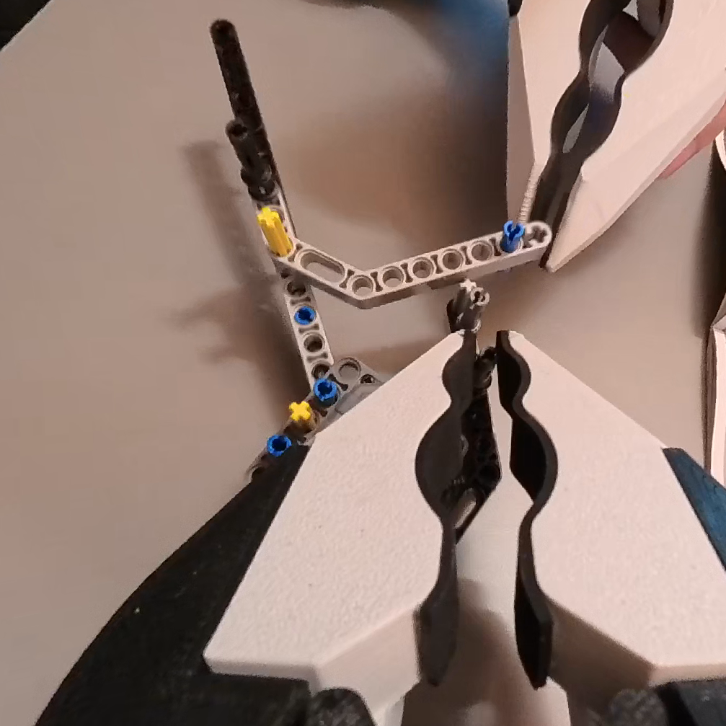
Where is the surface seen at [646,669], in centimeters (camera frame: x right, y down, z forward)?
(3.1, 3.3, 5.6)

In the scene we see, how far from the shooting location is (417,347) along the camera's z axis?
192 mm

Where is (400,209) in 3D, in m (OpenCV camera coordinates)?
(0.017, -0.057, 0.223)

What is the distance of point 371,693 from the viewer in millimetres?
69

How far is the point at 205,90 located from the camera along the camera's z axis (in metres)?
0.248

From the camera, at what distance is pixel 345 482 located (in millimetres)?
89

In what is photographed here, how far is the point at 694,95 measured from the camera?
13.5 cm

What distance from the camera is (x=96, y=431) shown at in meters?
0.175

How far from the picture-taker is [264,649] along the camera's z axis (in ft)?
0.221

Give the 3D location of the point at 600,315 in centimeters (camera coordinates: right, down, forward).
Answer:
(8.9, -1.8, 20.1)

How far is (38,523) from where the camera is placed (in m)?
0.163

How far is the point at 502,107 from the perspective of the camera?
26.0 centimetres
